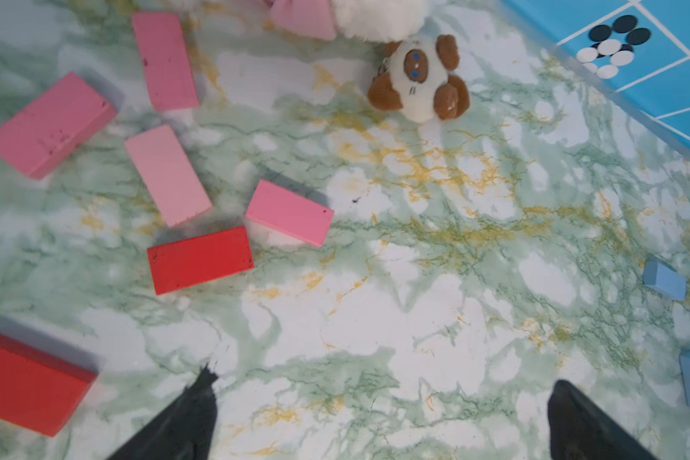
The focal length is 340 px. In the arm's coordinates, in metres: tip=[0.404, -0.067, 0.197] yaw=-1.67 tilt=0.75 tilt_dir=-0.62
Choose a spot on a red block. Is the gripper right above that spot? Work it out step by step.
Red block: at (4, 379)
Spot straight below the gripper: (274, 316)
Gap right in the picture ≈ -0.145 m
Gap up in the picture ≈ -0.021 m
Picture right, in the arm's axes = (cos(yaw), sin(yaw)) = (cos(-1.67), sin(-1.67)) = (-0.099, -0.995)
Picture up, in the arm's axes = (-sin(yaw), cos(yaw)) = (0.995, -0.099)
Move = gap right × picture right + gap up × picture up = -0.145 × (-0.099, -0.995) + (-0.021) × (0.995, -0.099) = (-0.007, 0.146) m
Goal = tip + move = (0.404, -0.067) + (-0.007, 0.146) = (0.397, 0.079) m
Length of the move = √((-0.007)² + 0.146²) = 0.146 m
Lined up (within 0.02 m)? 0.146 ≥ 0.02, so no
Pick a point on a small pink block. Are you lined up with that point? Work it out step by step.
Small pink block: at (154, 149)
Spot straight below the gripper: (274, 316)
Gap right in the picture ≈ -0.085 m
Gap up in the picture ≈ 0.107 m
Picture right, in the arm's axes = (cos(yaw), sin(yaw)) = (cos(-1.67), sin(-1.67)) = (-0.099, -0.995)
Picture up, in the arm's axes = (-sin(yaw), cos(yaw)) = (0.995, -0.099)
Move = gap right × picture right + gap up × picture up = -0.085 × (-0.099, -0.995) + 0.107 × (0.995, -0.099) = (0.115, 0.074) m
Goal = tip + move = (0.404, -0.067) + (0.115, 0.074) = (0.519, 0.007) m
Length of the move = √(0.115² + 0.074²) = 0.137 m
Lined up (within 0.02 m)? 0.137 ≥ 0.02, so no
